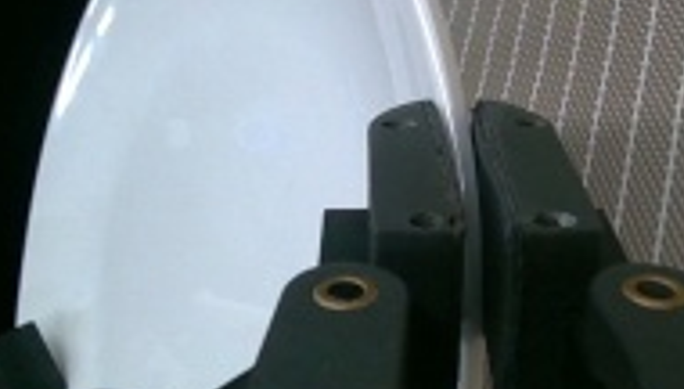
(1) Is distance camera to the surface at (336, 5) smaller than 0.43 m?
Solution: Yes.
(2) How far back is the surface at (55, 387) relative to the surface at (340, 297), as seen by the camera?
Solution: 0.163 m.
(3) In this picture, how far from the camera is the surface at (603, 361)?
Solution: 0.068 m.
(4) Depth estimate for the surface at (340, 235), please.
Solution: 0.092 m.
